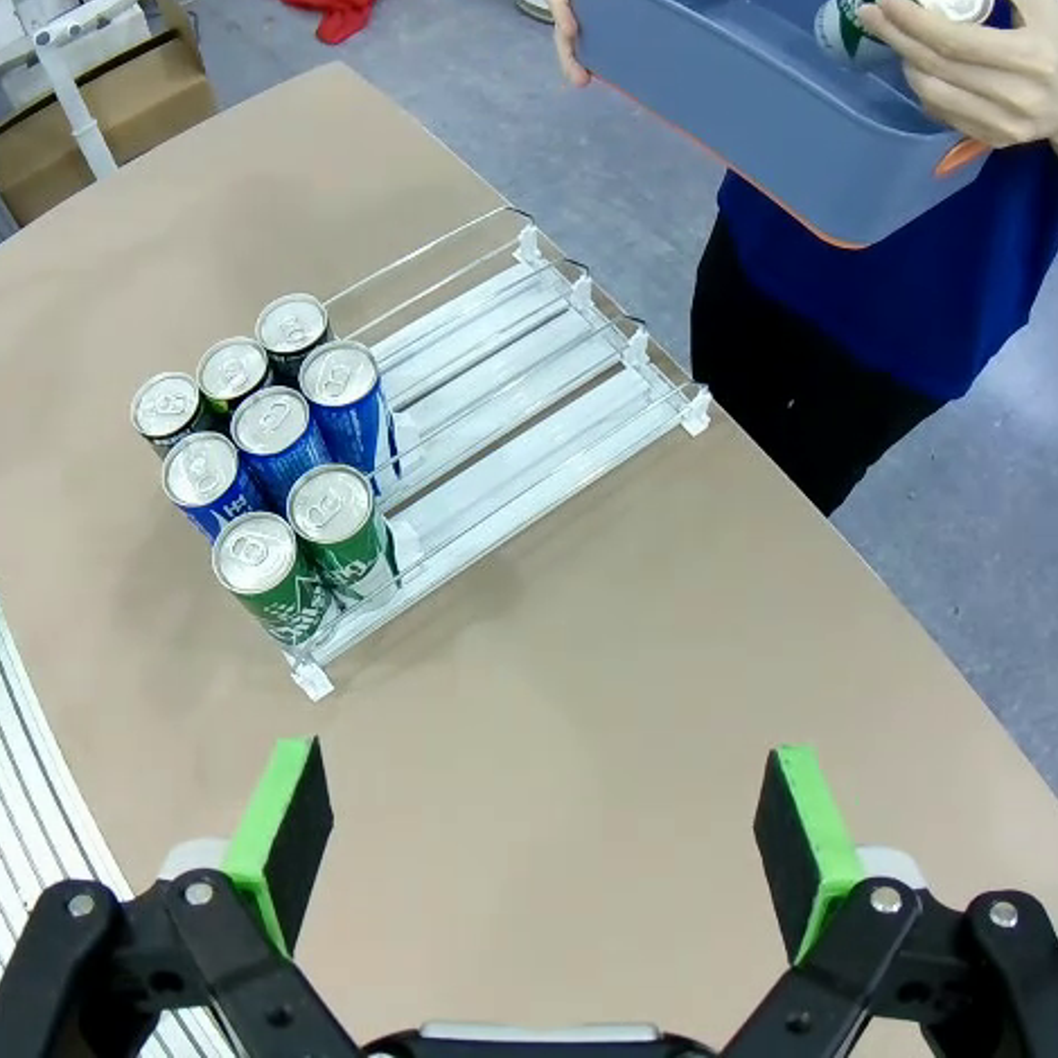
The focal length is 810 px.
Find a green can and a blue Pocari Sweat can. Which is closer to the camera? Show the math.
Green can: pixel (256, 560), depth ≈ 45.1 cm
Blue Pocari Sweat can: pixel (341, 391), depth ≈ 49.9 cm
Depths: 45.1 < 49.9
Closer: green can
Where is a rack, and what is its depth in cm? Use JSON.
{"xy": [522, 382], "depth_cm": 66.0}
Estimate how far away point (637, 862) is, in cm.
51.5
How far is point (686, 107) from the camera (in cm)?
42.3
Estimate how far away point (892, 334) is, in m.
0.670
